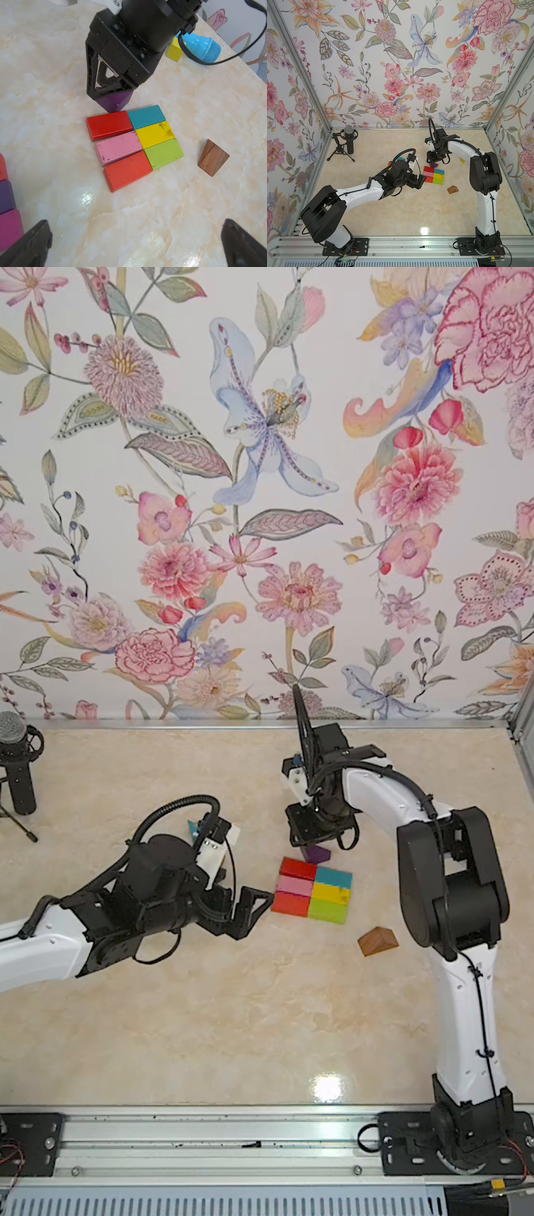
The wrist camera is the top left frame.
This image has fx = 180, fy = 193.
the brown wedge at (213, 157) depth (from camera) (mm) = 277
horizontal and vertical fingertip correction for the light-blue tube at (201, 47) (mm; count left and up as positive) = [-139, 68]
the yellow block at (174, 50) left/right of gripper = right
